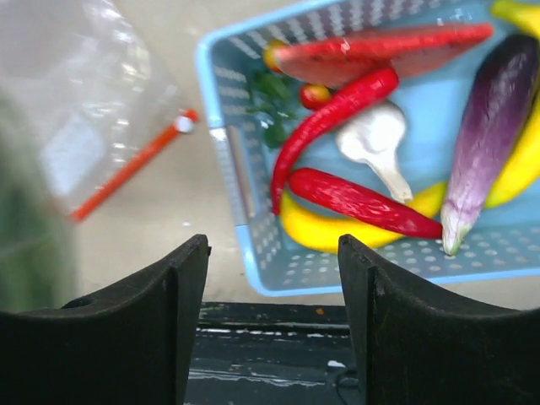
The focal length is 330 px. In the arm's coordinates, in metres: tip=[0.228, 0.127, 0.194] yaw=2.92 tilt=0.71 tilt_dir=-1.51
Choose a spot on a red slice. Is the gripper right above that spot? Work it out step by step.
Red slice: pixel (331, 62)
Going straight down, the gripper lands at: (314, 188)
Error right in the picture ≈ 0.013 m
Error up in the picture ≈ 0.099 m
Picture right, in the arm's axes = (cos(yaw), sin(yaw)) = (cos(2.92), sin(2.92)) = (-0.976, 0.220)
Picture up, in the arm's axes = (-sin(yaw), cos(yaw)) = (-0.220, -0.976)
Move = error right · picture right + error up · picture up = 0.013 · (-0.976, 0.220) + 0.099 · (-0.220, -0.976) = (-0.034, -0.094) m
Target = tip + move = (0.228, 0.127) + (-0.034, -0.094) = (0.194, 0.033) m
Length of the move = √((-0.034)² + (-0.094)²) = 0.100 m
Lined up (within 0.02 m)? 0.100 ≥ 0.02, so no
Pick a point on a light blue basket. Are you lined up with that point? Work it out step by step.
Light blue basket: pixel (501, 248)
Going straight down, the gripper lands at: (314, 188)
Error right in the picture ≈ 0.151 m
Error up in the picture ≈ -0.041 m
Picture right, in the arm's axes = (cos(yaw), sin(yaw)) = (cos(2.92), sin(2.92)) = (-0.976, 0.220)
Picture up, in the arm's axes = (-sin(yaw), cos(yaw)) = (-0.220, -0.976)
Move = error right · picture right + error up · picture up = 0.151 · (-0.976, 0.220) + (-0.041) · (-0.220, -0.976) = (-0.138, 0.073) m
Target = tip + move = (0.228, 0.127) + (-0.138, 0.073) = (0.090, 0.200) m
Length of the move = √((-0.138)² + 0.073²) = 0.156 m
Lined up (within 0.02 m)? 0.156 ≥ 0.02, so no
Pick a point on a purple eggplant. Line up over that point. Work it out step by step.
Purple eggplant: pixel (498, 109)
Going straight down, the gripper lands at: (314, 188)
Error right in the picture ≈ 0.136 m
Error up in the picture ≈ 0.065 m
Picture right, in the arm's axes = (cos(yaw), sin(yaw)) = (cos(2.92), sin(2.92)) = (-0.976, 0.220)
Picture up, in the arm's axes = (-sin(yaw), cos(yaw)) = (-0.220, -0.976)
Move = error right · picture right + error up · picture up = 0.136 · (-0.976, 0.220) + 0.065 · (-0.220, -0.976) = (-0.147, -0.034) m
Target = tip + move = (0.228, 0.127) + (-0.147, -0.034) = (0.081, 0.093) m
Length of the move = √((-0.147)² + (-0.034)²) = 0.151 m
Lined up before the move (within 0.02 m)? 0.151 ≥ 0.02, so no
